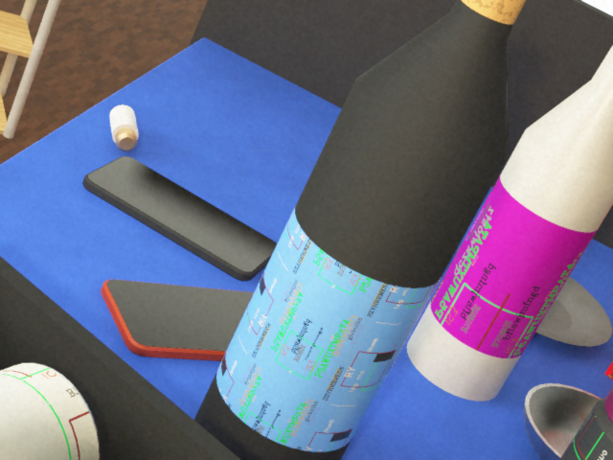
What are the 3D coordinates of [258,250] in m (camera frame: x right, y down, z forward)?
(-0.036, 0.015, 0.938)

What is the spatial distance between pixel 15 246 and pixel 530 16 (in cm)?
60.6

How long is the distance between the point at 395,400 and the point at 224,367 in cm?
18.6

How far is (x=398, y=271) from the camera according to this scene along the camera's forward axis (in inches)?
25.15

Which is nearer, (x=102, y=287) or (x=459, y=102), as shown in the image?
(x=459, y=102)

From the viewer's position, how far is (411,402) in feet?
2.821

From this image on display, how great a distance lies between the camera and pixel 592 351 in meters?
1.049

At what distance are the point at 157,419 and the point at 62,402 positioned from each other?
2.00 inches

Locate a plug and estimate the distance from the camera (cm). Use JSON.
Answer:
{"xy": [124, 127], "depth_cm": 99.9}

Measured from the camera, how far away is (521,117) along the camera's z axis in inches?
49.19

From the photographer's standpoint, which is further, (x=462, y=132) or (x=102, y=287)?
(x=102, y=287)

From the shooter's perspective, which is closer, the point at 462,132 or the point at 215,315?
the point at 462,132

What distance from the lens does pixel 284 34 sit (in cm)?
128.3

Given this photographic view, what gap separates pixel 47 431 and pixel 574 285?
655mm

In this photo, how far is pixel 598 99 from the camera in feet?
2.670

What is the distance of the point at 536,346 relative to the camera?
39.90 inches

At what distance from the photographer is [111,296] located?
80.3 cm

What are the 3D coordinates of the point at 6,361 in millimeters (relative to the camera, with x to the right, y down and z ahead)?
(-159, 70, 661)
